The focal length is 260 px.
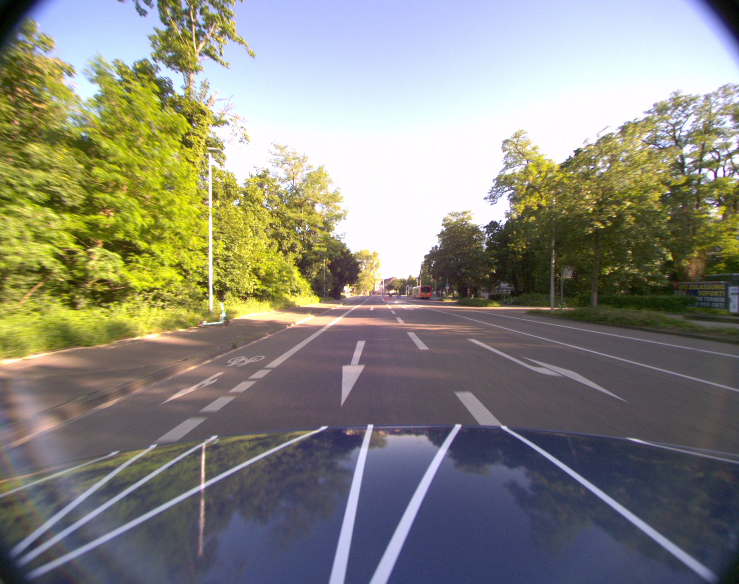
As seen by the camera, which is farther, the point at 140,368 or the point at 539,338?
the point at 539,338

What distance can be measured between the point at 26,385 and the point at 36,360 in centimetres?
198

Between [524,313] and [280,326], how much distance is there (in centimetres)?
1888

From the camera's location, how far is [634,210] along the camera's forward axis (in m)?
12.5

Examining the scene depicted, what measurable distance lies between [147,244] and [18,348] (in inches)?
207

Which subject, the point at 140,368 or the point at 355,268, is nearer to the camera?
the point at 140,368

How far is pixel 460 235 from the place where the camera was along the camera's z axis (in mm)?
34604

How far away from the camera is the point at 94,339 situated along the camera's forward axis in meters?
7.23

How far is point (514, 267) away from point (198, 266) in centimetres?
3473

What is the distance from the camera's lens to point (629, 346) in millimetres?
8134

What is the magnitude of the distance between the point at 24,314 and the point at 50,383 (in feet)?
18.0

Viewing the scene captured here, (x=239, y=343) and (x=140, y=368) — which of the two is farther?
(x=239, y=343)

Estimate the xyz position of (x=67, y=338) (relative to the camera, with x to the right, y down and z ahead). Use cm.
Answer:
(-788, 112, 675)

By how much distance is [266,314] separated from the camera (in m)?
17.3

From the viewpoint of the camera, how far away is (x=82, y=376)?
200 inches

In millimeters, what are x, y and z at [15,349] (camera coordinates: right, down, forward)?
(-7858, 1211, 5731)

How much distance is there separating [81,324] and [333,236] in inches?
1218

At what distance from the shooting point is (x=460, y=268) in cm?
3412

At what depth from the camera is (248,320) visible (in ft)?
46.5

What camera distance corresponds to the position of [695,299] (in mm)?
21816

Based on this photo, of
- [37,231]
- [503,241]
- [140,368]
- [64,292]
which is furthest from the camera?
[503,241]

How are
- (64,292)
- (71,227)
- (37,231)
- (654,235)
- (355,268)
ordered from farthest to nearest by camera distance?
(355,268), (654,235), (64,292), (71,227), (37,231)

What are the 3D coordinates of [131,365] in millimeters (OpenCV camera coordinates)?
(-5509, 1615, 5976)
